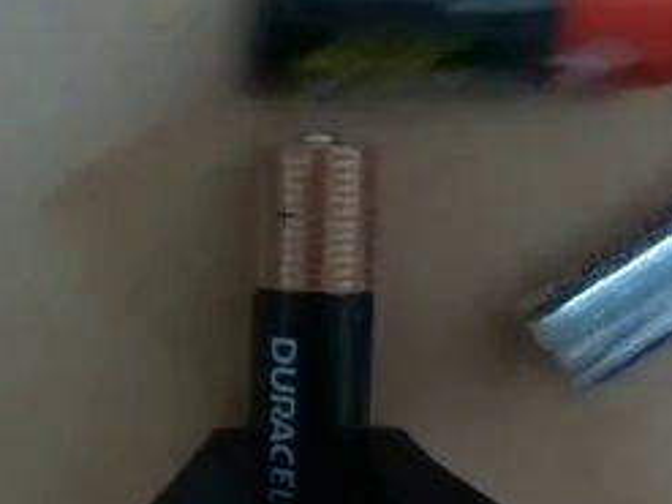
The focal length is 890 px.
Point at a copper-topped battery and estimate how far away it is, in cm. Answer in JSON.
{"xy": [316, 178], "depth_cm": 9.2}
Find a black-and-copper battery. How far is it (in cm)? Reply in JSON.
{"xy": [311, 320], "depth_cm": 9.3}
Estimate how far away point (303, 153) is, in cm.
9.2
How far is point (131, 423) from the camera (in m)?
0.11
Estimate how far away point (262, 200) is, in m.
0.10
